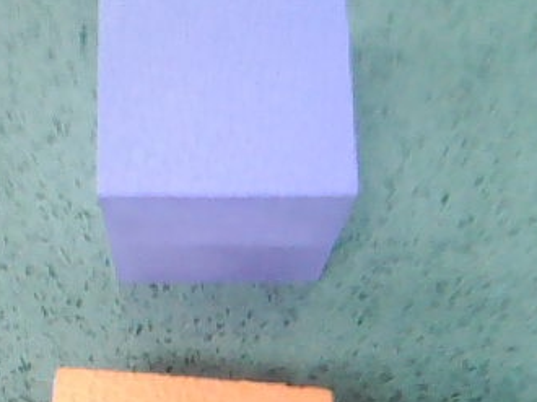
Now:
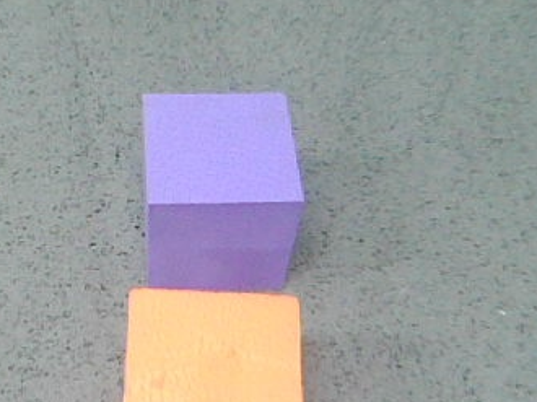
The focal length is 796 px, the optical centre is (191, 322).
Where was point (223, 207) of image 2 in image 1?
[224, 201]
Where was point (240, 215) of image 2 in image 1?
[251, 210]
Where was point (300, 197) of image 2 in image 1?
[350, 182]
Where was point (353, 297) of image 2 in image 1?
[424, 296]
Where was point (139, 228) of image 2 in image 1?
hidden
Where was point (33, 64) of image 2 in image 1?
out of view
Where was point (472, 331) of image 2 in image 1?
out of view
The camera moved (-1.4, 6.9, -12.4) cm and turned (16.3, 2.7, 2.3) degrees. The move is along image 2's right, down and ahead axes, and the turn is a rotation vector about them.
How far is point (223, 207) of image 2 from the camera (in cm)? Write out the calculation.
Same point in image 1: (224, 201)
Lens distortion: small
With the camera's turn undone = (224, 201) rotated by (-16.3, -2.7, -2.3) degrees = (186, 429)
Shift in y = 429 − 207 = 222 px
Pixels from centre = 429 − 322 = 107 px
Depth = (focal length × move down − pixels from centre × move ahead) ÷ shift = (796 × 6.9 − 107 × (-12.4)) ÷ 222 = (5492.4 − (-1326.8)) ÷ 222 = 6819.2 ÷ 222 = 30.7 cm
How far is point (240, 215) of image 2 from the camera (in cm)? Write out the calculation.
Same point in image 1: (251, 210)
Lens distortion: small
With the camera's turn undone = (251, 210) rotated by (-16.3, -2.7, -2.3) degrees = (213, 436)
Shift in y = 436 − 215 = 221 px
Pixels from centre = 436 − 322 = 114 px
Depth = (focal length × move down − pixels from centre × move ahead) ÷ shift = (796 × 6.9 − 114 × (-12.4)) ÷ 221 = (5492.4 − (-1413.6)) ÷ 221 = 6906 ÷ 221 = 31.2 cm
